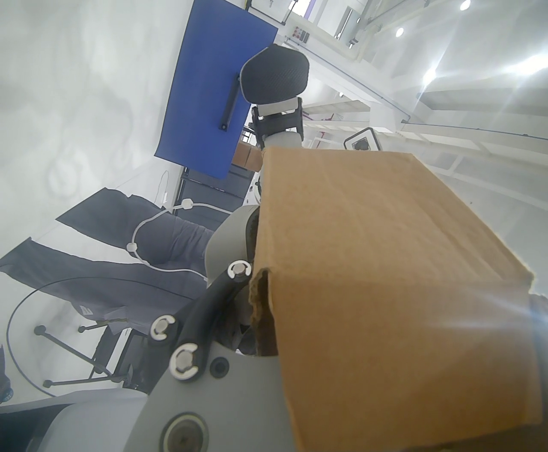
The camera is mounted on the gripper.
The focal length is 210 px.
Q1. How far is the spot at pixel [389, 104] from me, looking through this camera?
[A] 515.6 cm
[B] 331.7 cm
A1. A

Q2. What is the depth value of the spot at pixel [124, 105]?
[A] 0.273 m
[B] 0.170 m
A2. A

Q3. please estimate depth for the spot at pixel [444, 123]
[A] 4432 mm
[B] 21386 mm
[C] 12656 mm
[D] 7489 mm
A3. A

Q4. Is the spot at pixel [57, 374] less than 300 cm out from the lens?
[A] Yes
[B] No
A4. A

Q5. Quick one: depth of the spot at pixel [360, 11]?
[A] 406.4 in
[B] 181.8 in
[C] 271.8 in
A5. B

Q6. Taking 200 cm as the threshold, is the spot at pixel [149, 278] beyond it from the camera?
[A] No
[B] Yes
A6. A

